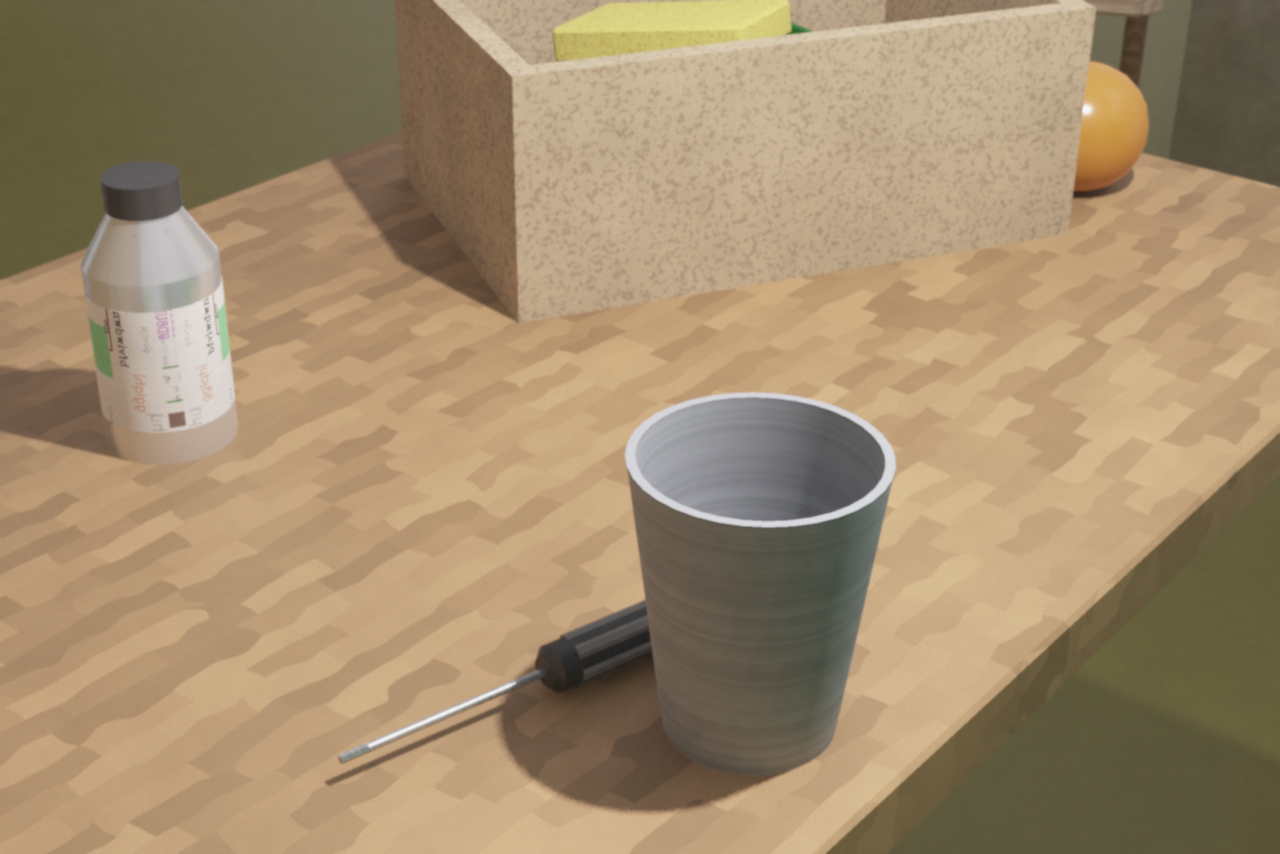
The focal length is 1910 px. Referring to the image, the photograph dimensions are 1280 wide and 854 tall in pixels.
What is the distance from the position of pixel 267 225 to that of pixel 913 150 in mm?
335

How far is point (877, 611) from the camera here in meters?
0.69

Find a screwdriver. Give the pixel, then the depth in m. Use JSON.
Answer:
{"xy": [555, 666], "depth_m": 0.635}

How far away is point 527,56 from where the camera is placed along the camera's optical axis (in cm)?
103.9

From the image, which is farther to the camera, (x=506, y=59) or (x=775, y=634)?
(x=506, y=59)

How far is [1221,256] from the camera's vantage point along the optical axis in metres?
0.97

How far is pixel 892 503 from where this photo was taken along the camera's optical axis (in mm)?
754

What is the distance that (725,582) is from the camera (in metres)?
0.56

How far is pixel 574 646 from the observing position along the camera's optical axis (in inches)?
25.16

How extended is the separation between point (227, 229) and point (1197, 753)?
124.3cm

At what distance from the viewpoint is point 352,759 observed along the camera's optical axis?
0.60 metres

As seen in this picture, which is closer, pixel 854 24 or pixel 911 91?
pixel 911 91

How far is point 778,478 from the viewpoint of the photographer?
2.057 feet

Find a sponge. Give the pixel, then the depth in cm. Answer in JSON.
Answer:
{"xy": [668, 26], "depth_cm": 94.7}

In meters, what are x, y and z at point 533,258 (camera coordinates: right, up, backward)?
(-0.049, 0.078, -0.882)

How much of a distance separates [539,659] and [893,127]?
392mm

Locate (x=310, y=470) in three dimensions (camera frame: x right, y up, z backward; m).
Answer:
(-0.133, -0.018, -0.774)

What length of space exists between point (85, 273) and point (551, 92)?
8.74 inches

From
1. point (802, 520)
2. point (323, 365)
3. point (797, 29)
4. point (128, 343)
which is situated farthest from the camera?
point (797, 29)
